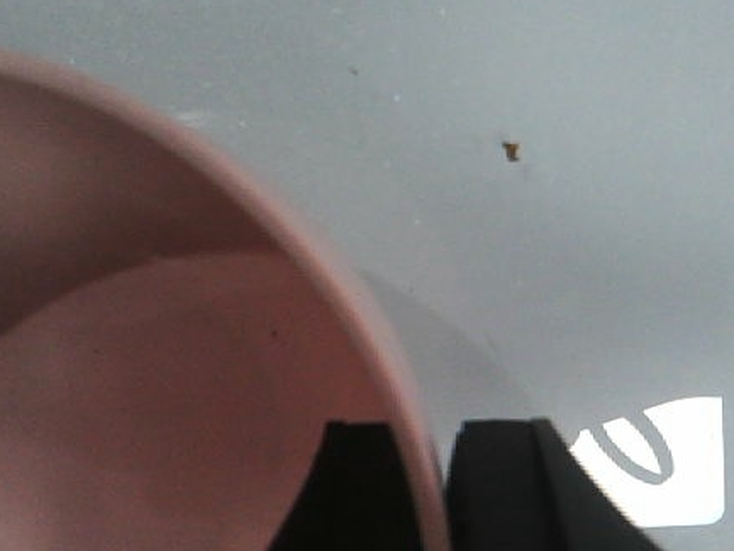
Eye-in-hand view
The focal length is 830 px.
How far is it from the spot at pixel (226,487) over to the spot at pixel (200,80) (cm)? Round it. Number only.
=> 8
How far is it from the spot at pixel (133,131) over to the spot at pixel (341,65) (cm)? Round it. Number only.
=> 5
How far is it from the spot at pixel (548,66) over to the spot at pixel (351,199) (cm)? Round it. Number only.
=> 5
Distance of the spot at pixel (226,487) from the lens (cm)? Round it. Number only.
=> 16
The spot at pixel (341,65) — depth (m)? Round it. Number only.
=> 0.17
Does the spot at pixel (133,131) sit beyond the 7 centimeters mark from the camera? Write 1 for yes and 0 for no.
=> 1
